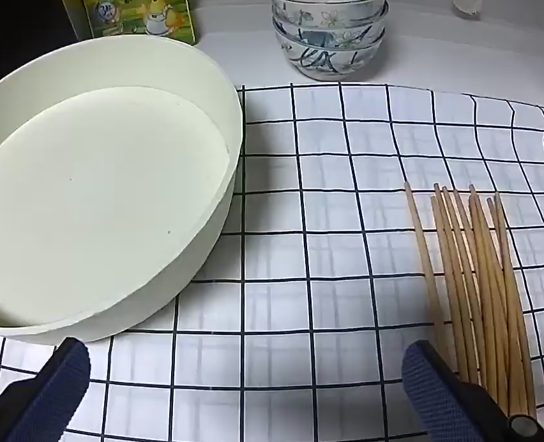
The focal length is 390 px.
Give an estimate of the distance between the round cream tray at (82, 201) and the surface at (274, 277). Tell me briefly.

Close to 16.6 cm.

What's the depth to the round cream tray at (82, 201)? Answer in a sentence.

The depth is 29.0 cm.

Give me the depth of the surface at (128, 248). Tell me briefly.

Approximately 26.8 cm.

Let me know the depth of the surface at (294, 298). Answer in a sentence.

The depth is 27.4 cm.

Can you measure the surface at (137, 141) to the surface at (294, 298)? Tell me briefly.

Roughly 18.8 cm in a straight line.

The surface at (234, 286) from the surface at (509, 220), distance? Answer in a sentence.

It comes to 25.1 cm.

